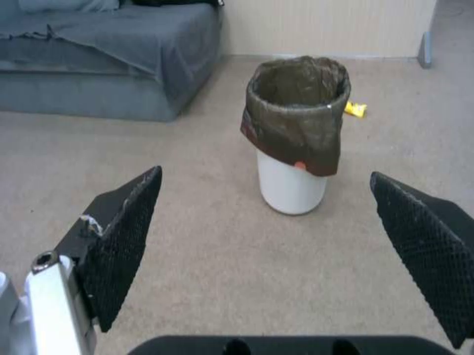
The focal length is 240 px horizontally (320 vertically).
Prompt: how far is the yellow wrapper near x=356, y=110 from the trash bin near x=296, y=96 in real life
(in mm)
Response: 419

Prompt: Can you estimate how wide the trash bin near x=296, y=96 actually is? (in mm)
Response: 250

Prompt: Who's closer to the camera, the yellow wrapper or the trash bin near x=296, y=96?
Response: trash bin

